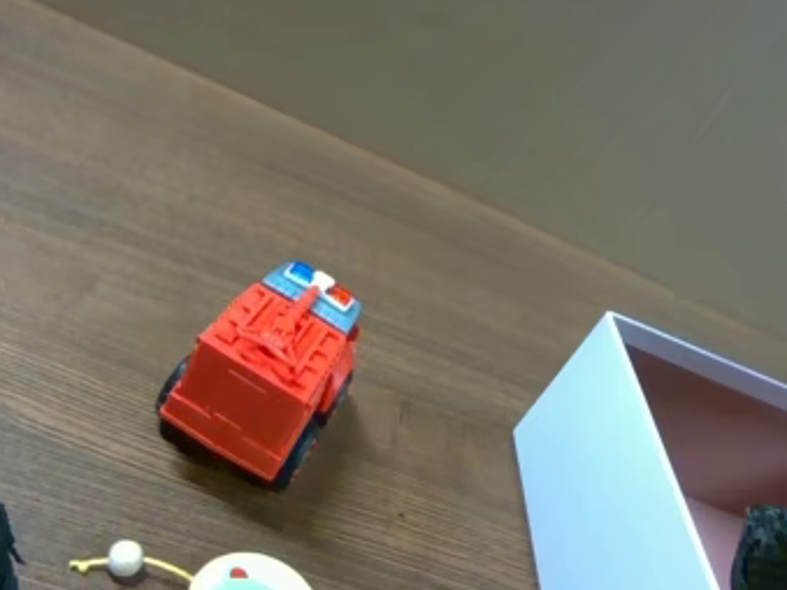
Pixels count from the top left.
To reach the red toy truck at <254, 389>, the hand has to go left.
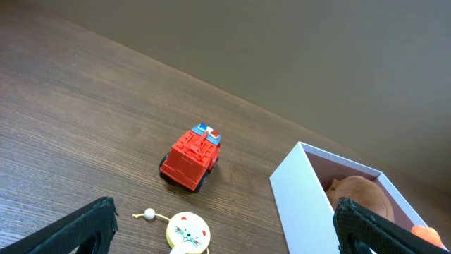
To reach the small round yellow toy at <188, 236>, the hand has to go left.
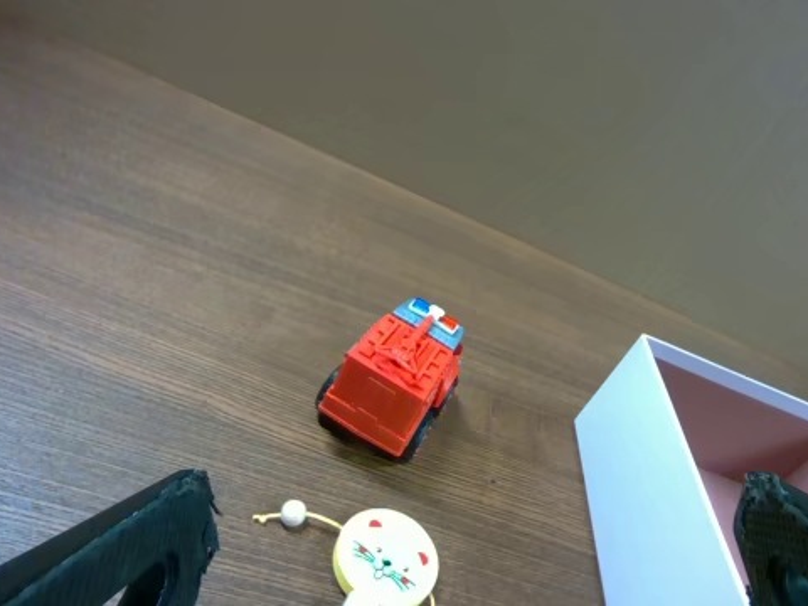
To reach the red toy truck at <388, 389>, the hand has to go left.
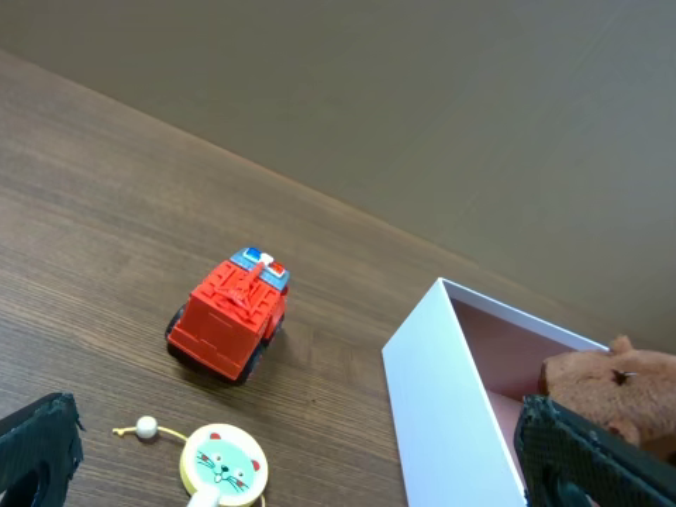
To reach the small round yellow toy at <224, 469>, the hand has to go left.
